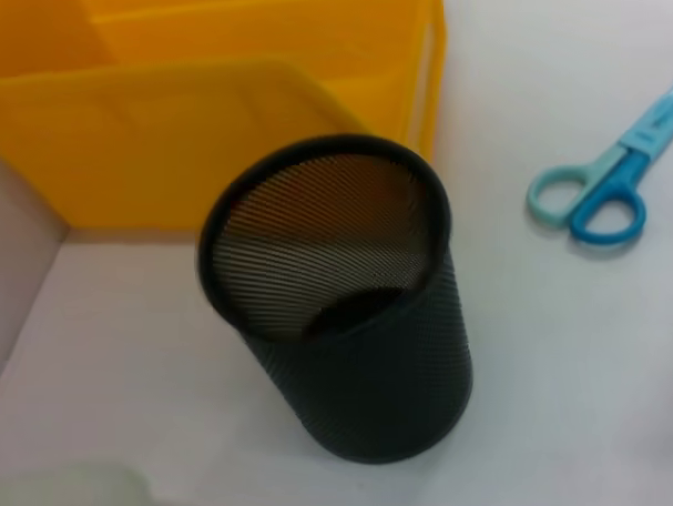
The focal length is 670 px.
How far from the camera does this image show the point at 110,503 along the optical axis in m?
0.24

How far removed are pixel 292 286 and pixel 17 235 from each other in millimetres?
171

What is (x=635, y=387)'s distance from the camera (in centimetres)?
26.5

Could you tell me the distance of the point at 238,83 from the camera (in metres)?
0.26

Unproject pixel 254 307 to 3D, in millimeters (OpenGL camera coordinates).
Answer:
(-32, -21, -259)

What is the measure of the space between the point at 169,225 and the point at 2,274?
87 millimetres

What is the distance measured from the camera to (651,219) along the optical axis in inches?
12.10

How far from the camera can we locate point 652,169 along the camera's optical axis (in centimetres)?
32.3

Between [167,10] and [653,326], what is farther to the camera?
[167,10]

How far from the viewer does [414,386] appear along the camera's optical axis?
230mm

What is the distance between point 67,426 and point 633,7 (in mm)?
375

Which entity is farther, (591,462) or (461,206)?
(461,206)

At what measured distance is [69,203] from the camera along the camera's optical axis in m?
0.36

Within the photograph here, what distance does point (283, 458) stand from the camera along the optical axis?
28.3 cm

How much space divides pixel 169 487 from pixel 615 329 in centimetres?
19.8

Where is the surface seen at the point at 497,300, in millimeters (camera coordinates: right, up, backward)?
(72, -21, -302)

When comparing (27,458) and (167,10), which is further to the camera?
(167,10)

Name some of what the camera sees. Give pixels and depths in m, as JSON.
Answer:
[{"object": "yellow trash can", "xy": [204, 132], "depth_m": 0.289}, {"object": "pen holder", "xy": [338, 310], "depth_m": 0.308}, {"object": "scissors", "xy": [597, 193], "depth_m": 0.314}]
